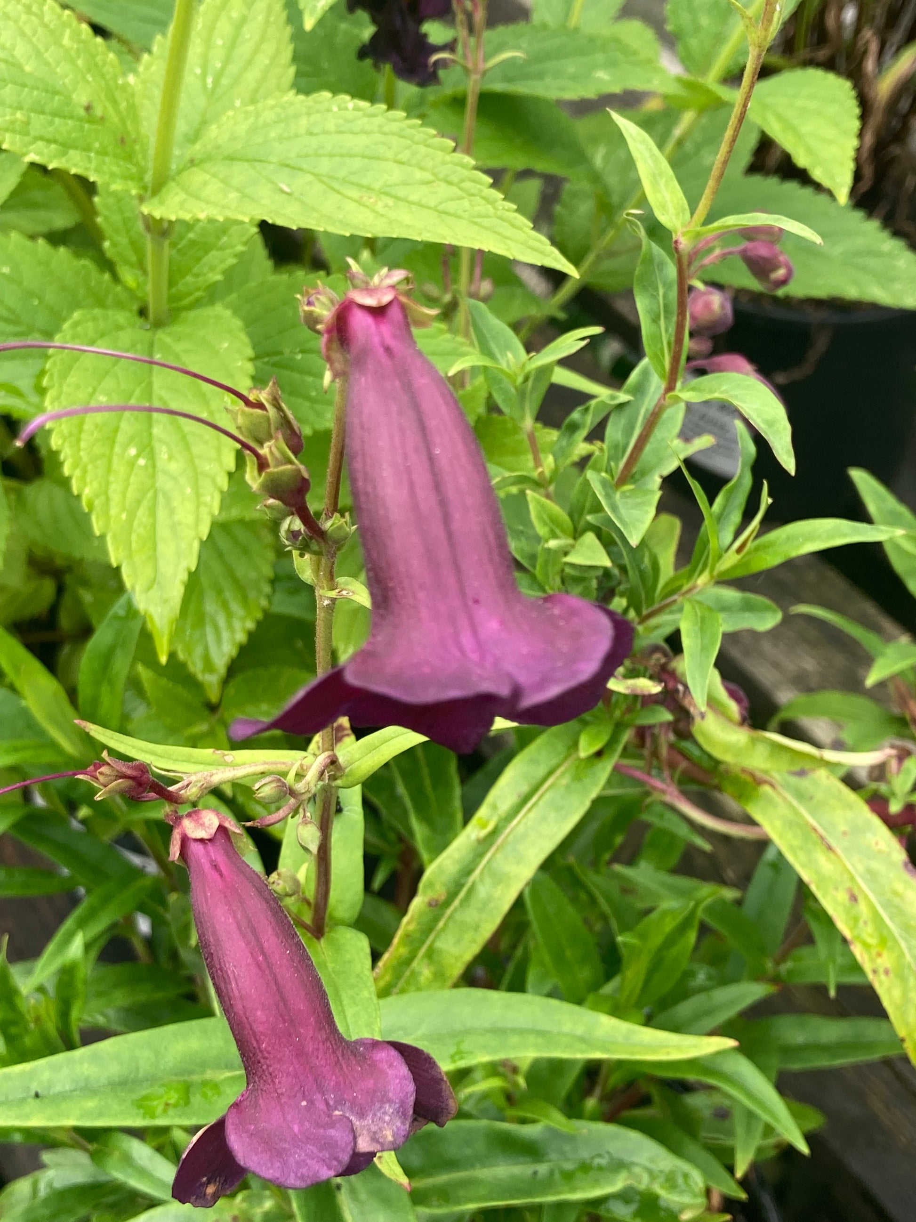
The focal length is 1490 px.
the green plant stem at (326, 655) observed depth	17.4 centimeters
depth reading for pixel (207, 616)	24.7 centimeters
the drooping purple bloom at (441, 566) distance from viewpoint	14.7 centimeters
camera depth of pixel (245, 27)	22.2 centimeters
